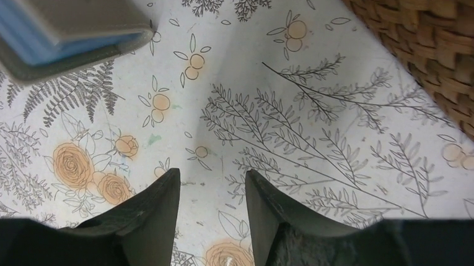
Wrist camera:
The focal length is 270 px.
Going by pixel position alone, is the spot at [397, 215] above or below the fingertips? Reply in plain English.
The spot at [397, 215] appears below the fingertips in the photo.
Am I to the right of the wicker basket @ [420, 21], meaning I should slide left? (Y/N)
N
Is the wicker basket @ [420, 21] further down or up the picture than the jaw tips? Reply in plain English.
The wicker basket @ [420, 21] is further up in the picture.
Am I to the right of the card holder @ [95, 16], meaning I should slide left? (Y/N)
Y
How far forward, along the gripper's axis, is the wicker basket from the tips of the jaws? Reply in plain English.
Counting only the direction the gripper points, the wicker basket is ahead of the jaw tips by 8 millimetres.
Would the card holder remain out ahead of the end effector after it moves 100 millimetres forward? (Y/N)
N
